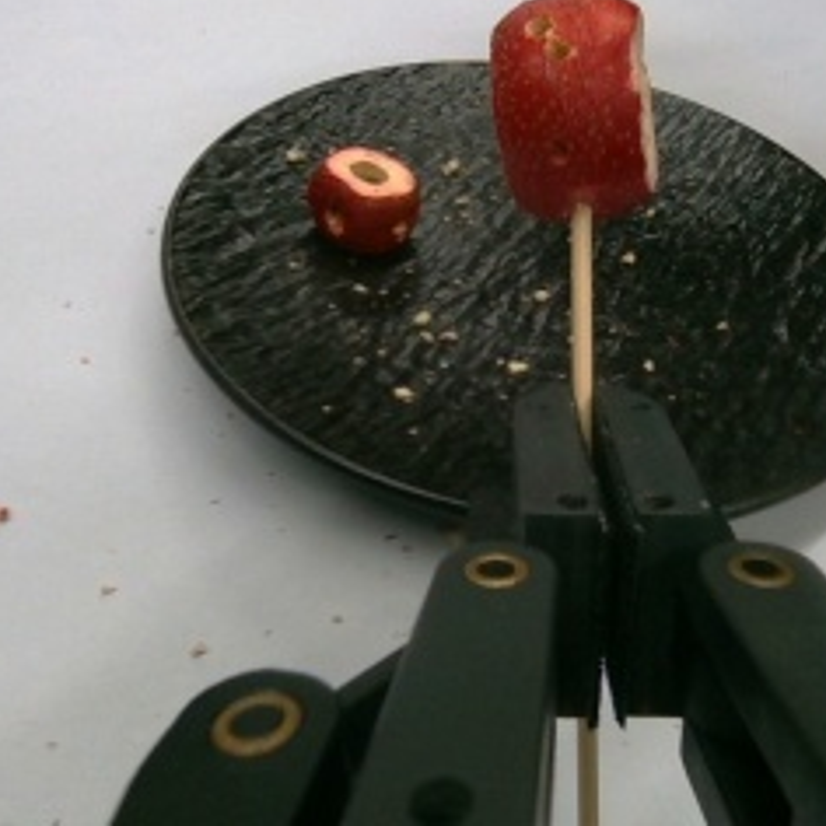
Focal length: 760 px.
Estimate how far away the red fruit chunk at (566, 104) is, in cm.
9.9
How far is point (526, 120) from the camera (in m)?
0.10
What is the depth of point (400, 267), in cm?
21.9
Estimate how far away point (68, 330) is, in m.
0.20
